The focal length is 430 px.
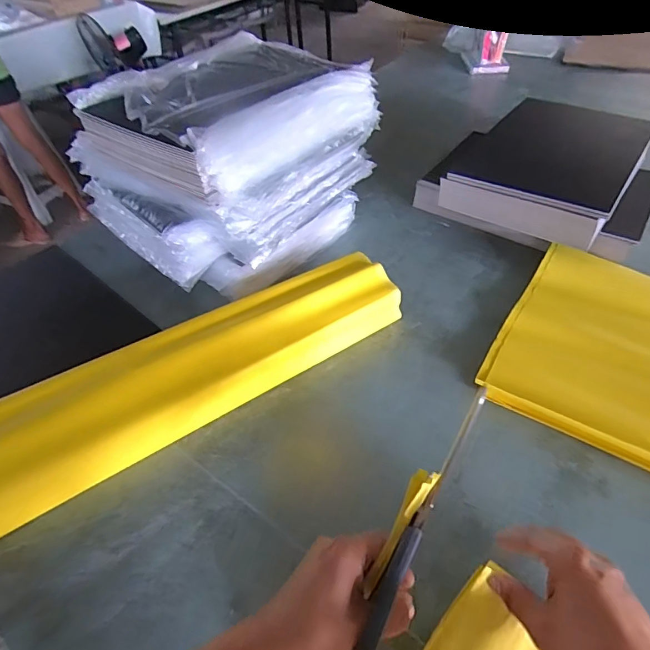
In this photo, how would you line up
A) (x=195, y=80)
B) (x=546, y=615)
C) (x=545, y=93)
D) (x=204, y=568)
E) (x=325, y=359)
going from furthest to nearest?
1. (x=545, y=93)
2. (x=195, y=80)
3. (x=325, y=359)
4. (x=204, y=568)
5. (x=546, y=615)

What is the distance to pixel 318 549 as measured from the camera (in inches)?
12.25

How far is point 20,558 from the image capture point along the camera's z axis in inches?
18.83

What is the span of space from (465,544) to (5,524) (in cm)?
50.7

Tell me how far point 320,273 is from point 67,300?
59.6 centimetres

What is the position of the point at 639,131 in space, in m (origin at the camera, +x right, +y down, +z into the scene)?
(0.587, -0.361, 0.811)

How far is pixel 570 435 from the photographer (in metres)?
0.528

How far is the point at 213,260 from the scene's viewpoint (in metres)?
0.695

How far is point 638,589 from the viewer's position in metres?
0.415

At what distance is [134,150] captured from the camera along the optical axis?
2.154 feet

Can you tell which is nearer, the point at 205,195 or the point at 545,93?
the point at 205,195

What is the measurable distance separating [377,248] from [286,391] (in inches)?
13.79

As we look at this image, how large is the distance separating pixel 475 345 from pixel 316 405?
24.9 centimetres

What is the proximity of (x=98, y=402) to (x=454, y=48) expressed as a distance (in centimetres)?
175.2

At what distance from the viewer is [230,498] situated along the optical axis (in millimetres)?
505

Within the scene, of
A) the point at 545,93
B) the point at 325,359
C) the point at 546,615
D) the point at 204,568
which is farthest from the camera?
the point at 545,93

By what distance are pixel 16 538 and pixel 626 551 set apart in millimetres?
657

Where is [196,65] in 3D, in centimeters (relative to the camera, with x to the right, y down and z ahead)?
(-22.8, -46.0, 76.8)

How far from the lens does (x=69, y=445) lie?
0.514m

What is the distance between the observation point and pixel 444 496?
47.2cm

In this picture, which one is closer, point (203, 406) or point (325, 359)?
point (203, 406)

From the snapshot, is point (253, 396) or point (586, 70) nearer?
point (253, 396)

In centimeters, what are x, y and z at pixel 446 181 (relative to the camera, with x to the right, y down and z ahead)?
(21.6, -25.4, 77.2)
